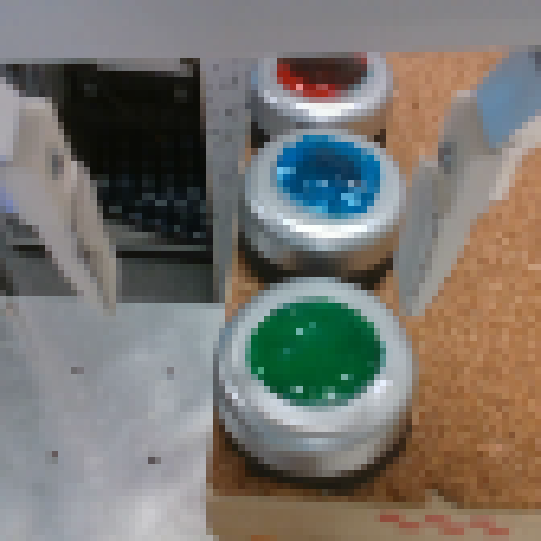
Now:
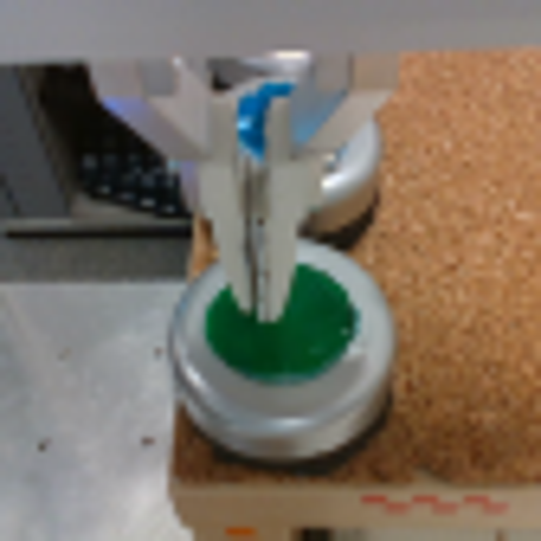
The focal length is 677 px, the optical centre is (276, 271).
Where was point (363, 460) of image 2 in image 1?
[381, 480]
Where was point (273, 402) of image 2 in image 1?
[307, 422]
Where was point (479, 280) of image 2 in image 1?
[491, 323]
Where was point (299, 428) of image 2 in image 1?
[329, 447]
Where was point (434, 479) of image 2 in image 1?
[445, 502]
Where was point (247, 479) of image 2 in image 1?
[276, 492]
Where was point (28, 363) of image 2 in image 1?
[42, 377]
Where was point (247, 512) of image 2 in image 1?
[272, 522]
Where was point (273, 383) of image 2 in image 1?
[308, 405]
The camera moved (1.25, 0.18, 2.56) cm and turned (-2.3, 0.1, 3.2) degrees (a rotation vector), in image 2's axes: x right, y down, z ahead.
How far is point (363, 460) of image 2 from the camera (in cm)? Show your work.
Same point in image 1: (381, 480)
Lens distortion: small
With the camera's turn undone = (381, 480) rotated by (2.3, -0.1, -3.2) degrees = (389, 444)
Shift in x = 389 - 363 = 26 px
Pixels from centre = 389 - 276 = 113 px
Depth = (focal length * move right - pixels from centre * move ahead) / shift = (677 * 1.25 - 113 * 2.56) / 26 = (846.25 - 289.28) / 26 = 556.97 / 26 = 21.4 cm
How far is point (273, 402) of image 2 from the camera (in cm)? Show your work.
Same point in image 1: (307, 422)
Lens distortion: small
With the camera's turn undone = (307, 422) rotated by (2.3, -0.1, -3.2) degrees = (313, 392)
Shift in x = 313 - 273 = 40 px
Pixels from centre = 313 - 276 = 37 px
Depth = (focal length * move right - pixels from centre * move ahead) / shift = (677 * 1.25 - 37 * 2.56) / 40 = (846.25 - 94.72) / 40 = 751.53 / 40 = 18.8 cm
